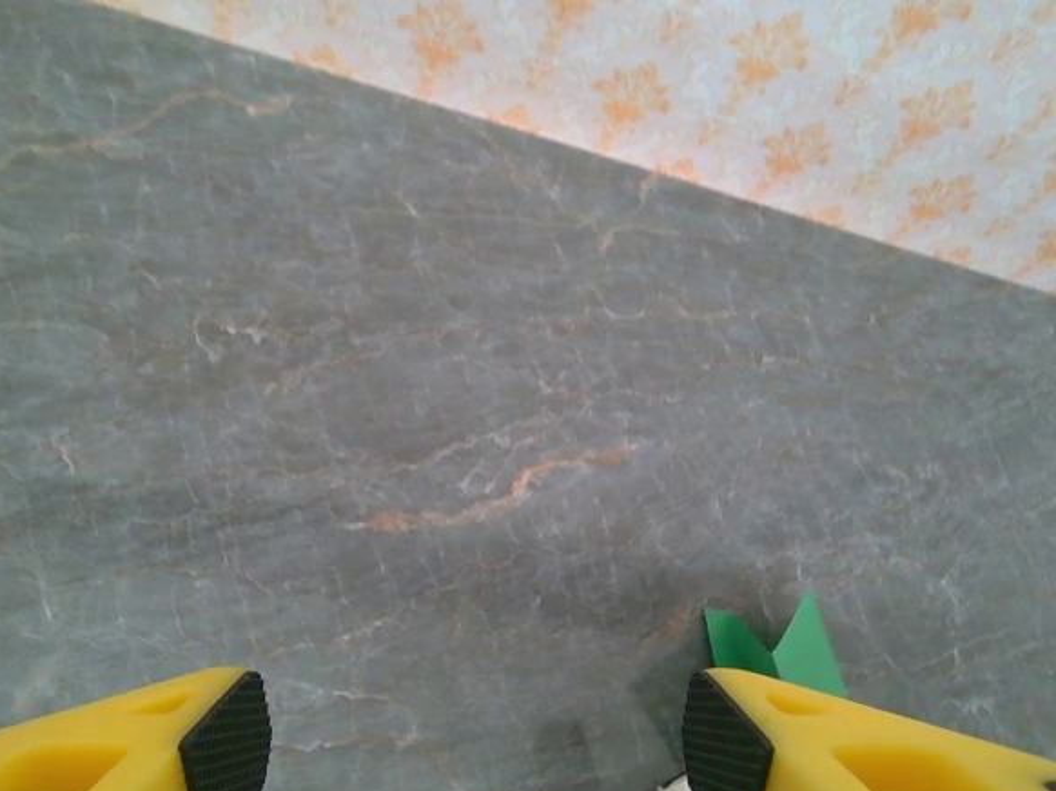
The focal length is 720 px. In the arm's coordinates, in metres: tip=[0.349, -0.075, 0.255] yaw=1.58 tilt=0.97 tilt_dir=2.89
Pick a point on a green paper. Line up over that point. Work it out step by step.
Green paper: at (804, 661)
Going straight down, the gripper lands at: (282, 766)
Error right in the image ≈ 0.271 m
Error up in the image ≈ 0.053 m
Image right, in the arm's axes = (cos(yaw), sin(yaw)) = (cos(1.58), sin(1.58)) = (-0.009, 1.000)
Image up, in the arm's axes = (-sin(yaw), cos(yaw)) = (-1.000, -0.009)
Move = error right * image right + error up * image up = 0.271 * (-0.009, 1.000) + 0.053 * (-1.000, -0.009) = (-0.055, 0.271) m
Goal = tip + move = (0.349, -0.075) + (-0.055, 0.271) = (0.294, 0.196) m
Length of the move = sqrt((-0.055)^2 + 0.271^2) = 0.277 m
Lined up to begin with (within 0.02 m)? 0.277 >= 0.02, so no
